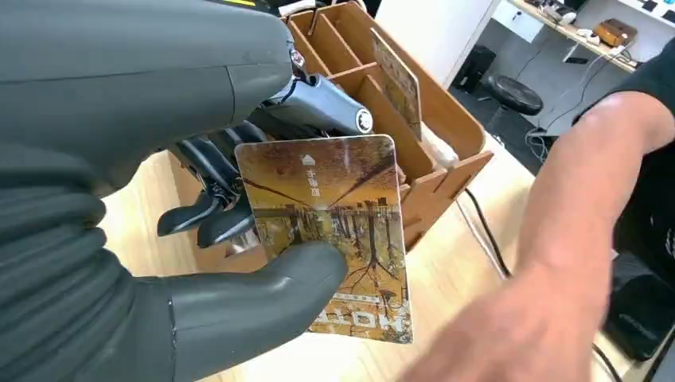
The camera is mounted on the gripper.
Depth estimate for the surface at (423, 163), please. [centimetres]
22
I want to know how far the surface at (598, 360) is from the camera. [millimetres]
301
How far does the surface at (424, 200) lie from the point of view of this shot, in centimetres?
22
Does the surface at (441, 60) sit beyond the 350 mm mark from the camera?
Yes
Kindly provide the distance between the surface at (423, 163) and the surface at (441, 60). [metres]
0.42
